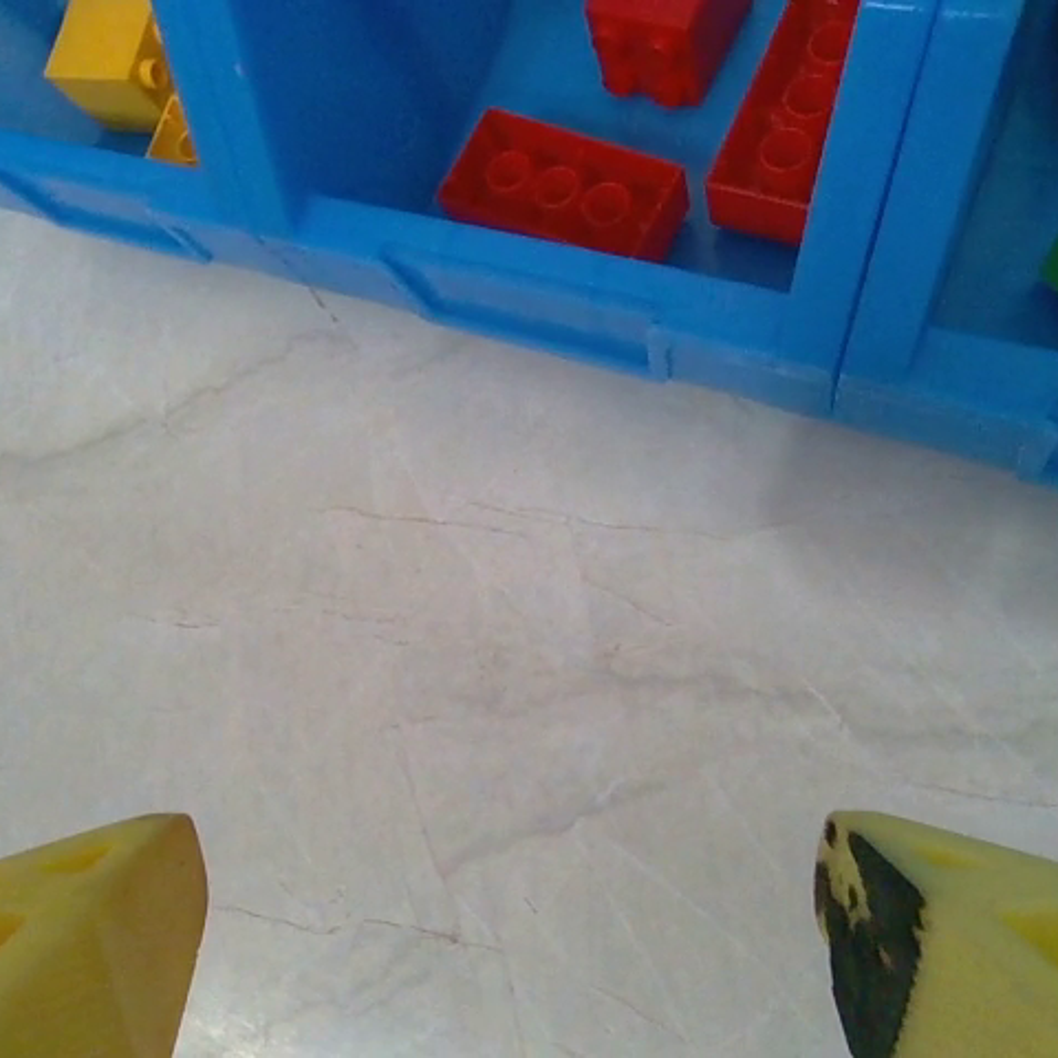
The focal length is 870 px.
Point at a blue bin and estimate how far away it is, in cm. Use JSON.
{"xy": [968, 362], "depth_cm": 16.8}
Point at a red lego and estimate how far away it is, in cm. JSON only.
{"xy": [532, 177], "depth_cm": 24.4}
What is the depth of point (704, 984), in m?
0.21
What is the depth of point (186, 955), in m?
0.09
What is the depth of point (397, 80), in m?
0.24
